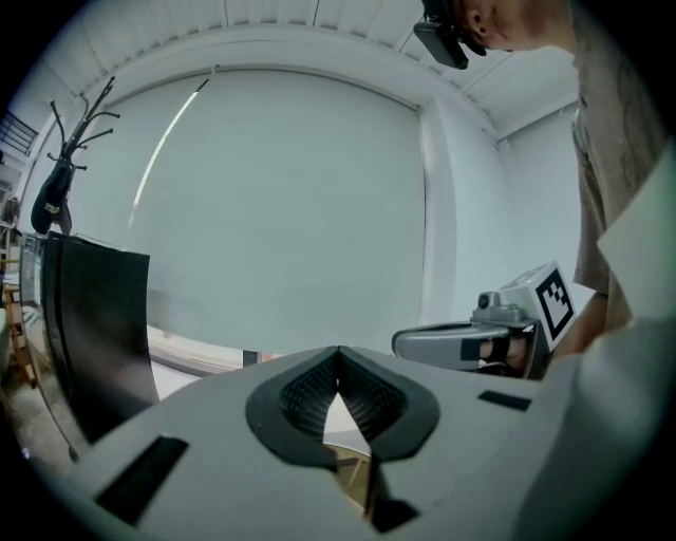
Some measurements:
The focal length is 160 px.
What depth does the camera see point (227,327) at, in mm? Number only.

629

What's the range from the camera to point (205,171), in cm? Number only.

61.1

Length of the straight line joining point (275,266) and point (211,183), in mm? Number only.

556

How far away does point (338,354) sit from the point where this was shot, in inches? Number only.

3.9

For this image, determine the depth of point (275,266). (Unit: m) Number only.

0.696

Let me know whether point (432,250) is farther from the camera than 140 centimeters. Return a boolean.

False

